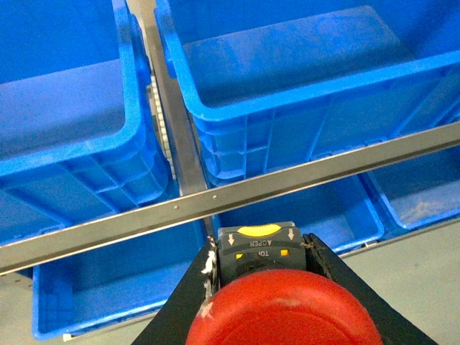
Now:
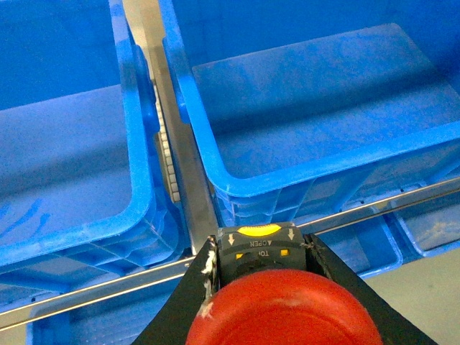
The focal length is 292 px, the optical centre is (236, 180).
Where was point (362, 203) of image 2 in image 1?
[331, 155]
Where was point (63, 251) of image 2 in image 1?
[69, 164]
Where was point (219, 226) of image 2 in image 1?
[204, 173]
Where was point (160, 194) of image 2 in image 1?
[151, 135]
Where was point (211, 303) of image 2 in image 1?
on the gripper
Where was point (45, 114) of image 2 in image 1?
[52, 85]
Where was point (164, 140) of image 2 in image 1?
[158, 105]
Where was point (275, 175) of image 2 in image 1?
[240, 105]
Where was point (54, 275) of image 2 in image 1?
[61, 201]
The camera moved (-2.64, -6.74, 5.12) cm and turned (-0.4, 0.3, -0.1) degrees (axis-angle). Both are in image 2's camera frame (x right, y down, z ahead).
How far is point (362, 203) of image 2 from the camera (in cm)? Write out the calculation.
In image 1: (331, 155)
Lens distortion: small
With the camera's turn undone = (331, 155) rotated by (0.4, -0.3, 0.1) degrees = (329, 153)
Shift in y = 153 - 203 = -50 px
Pixels from centre = 153 - 180 = -27 px
Depth = (focal length * move down - pixels from centre * move ahead) / shift = (292 * (-6.74) - (-27) * 5.12) / (-50) = (-1968.08 - (-138.24)) / (-50) = -1829.84 / (-50) = 36.6 cm
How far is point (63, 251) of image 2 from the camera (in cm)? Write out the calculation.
In image 1: (69, 164)
Lens distortion: small
With the camera's turn undone = (69, 164) rotated by (0.4, -0.3, 0.1) degrees = (67, 162)
Shift in y = 162 - 251 = -89 px
Pixels from centre = 162 - 180 = -18 px
Depth = (focal length * move down - pixels from centre * move ahead) / shift = (292 * (-6.74) - (-18) * 5.12) / (-89) = (-1968.08 - (-92.16)) / (-89) = -1875.92 / (-89) = 21.1 cm
